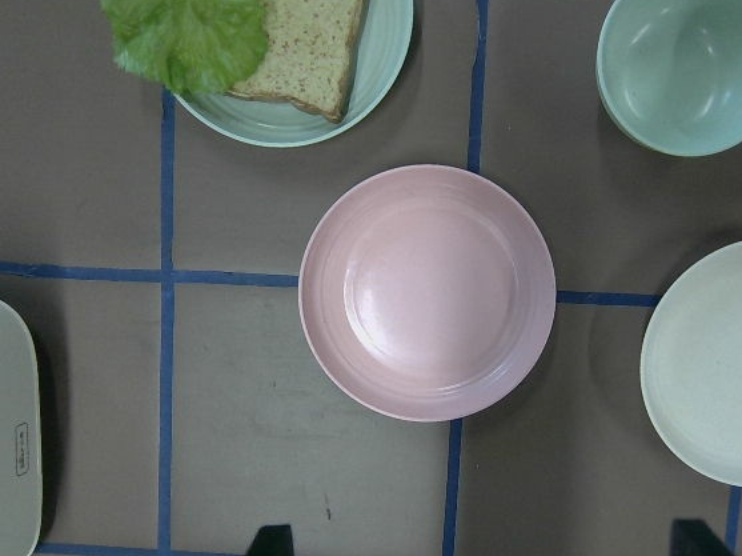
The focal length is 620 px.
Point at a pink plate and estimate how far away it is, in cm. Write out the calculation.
Pixel: (428, 288)
Opposite edges: (299, 293), (554, 293)
Apparent size = 554 - 299 = 255 px
Actual size ~ 19.9 cm
Depth = focal length * actual size / apparent size = 620 * 19.9 / 255 = 48.4 cm
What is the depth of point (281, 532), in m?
0.14
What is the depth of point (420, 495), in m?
0.52
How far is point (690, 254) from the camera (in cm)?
50.0
